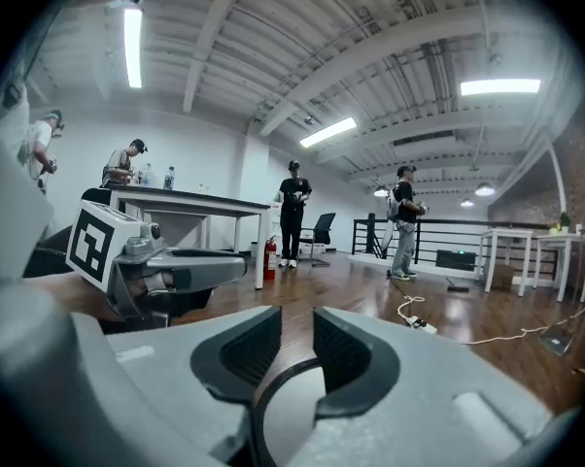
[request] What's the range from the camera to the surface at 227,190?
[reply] About 2.75 meters
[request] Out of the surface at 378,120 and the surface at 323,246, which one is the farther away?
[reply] The surface at 323,246
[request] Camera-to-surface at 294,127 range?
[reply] About 2.98 meters
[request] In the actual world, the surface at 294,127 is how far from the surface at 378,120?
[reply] About 1.86 meters
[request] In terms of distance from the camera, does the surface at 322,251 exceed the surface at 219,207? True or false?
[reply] True
